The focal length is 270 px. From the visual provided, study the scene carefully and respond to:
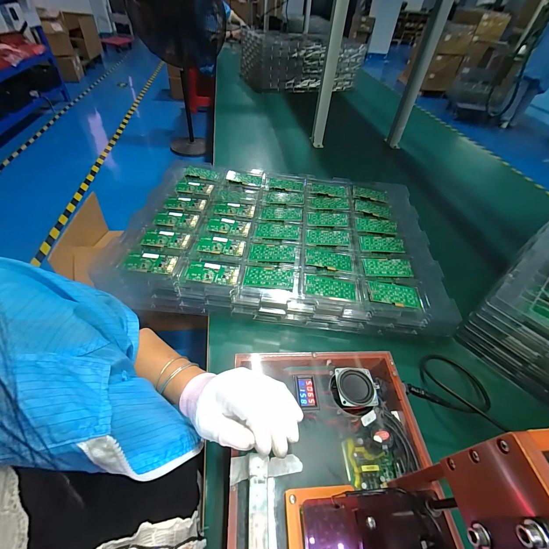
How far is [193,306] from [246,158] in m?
0.926

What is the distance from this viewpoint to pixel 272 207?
678mm

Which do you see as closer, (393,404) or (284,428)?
(284,428)

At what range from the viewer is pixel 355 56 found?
161.6 cm

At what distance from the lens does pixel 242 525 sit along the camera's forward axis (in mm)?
275

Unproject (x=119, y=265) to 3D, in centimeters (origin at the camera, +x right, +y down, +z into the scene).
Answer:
(-28.8, -1.6, 51.0)

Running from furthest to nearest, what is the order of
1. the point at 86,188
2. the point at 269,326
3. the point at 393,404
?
the point at 86,188, the point at 269,326, the point at 393,404

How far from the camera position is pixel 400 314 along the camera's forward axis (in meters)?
0.489

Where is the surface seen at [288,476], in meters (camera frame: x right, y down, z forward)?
(0.016, 0.224, 0.304)

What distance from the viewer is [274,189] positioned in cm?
73.6

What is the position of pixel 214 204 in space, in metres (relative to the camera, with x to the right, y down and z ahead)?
(-0.147, -0.173, 0.674)

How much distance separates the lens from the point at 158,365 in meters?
0.364

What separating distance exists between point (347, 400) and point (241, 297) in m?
0.243

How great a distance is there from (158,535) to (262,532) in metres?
0.091

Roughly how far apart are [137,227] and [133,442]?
0.465 m

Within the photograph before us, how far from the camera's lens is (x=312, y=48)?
5.341 ft

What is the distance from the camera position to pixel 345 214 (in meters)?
0.670

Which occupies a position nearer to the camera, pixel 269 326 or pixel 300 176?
pixel 269 326

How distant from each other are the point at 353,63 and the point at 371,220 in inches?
59.89

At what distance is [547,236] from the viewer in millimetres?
607

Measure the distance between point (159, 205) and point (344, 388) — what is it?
0.560m

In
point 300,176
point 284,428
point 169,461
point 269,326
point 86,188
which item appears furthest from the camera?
point 86,188

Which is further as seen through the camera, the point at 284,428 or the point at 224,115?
the point at 224,115
